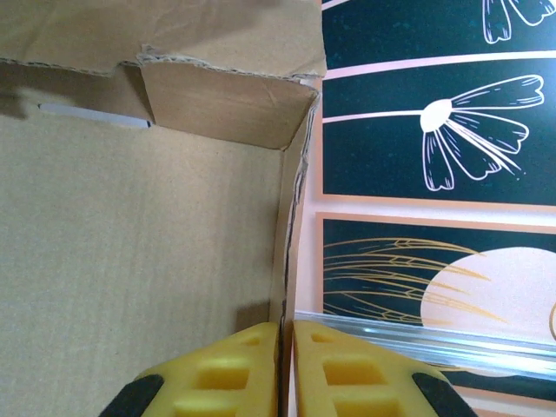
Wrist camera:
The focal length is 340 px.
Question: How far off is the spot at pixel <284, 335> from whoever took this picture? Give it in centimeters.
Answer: About 8.6 cm.

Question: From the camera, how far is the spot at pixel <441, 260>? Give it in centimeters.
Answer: 51.3 cm or so.

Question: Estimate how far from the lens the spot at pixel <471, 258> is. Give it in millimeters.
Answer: Approximately 499 mm.

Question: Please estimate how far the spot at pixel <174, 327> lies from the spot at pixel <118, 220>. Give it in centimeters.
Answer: Straight line: 4.9 cm.

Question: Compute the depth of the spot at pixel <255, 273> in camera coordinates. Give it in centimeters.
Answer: I'd say 15.1 cm.

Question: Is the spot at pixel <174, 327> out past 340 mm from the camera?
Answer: No.

